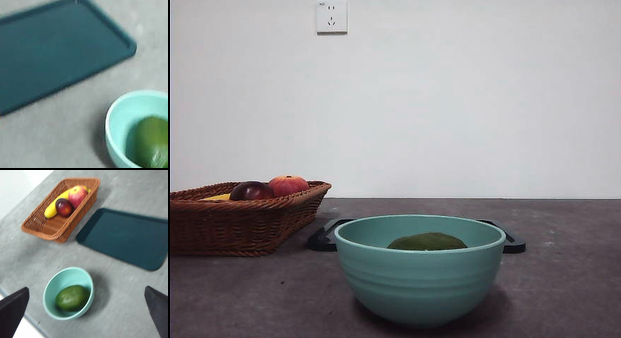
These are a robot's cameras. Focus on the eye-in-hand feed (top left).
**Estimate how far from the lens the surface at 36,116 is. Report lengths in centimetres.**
48 centimetres

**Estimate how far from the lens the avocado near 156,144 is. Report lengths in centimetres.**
43 centimetres

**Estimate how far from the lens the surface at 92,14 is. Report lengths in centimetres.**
64 centimetres

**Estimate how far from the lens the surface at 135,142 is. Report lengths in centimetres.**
44 centimetres

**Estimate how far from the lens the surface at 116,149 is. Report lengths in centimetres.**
41 centimetres

